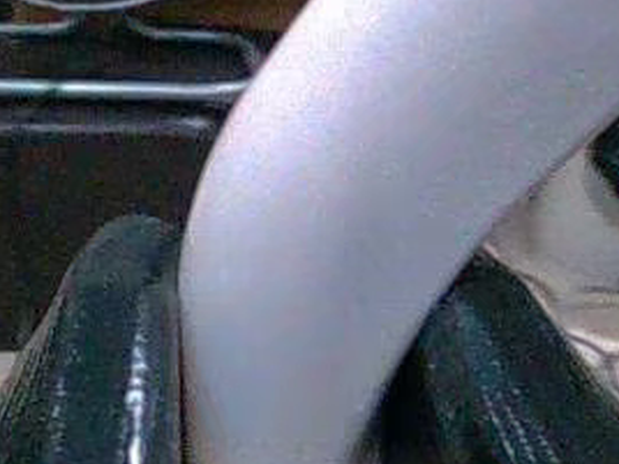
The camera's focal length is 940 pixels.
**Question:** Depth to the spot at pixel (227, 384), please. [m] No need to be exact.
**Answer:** 0.07 metres.

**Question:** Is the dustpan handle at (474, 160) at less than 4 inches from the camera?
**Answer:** Yes.

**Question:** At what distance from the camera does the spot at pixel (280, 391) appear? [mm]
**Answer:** 75 millimetres.

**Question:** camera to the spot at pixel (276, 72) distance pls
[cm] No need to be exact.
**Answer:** 7 centimetres.

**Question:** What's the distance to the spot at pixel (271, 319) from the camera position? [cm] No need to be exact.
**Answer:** 7 centimetres.

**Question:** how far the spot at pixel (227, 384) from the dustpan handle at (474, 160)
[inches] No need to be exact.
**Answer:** 1 inch.

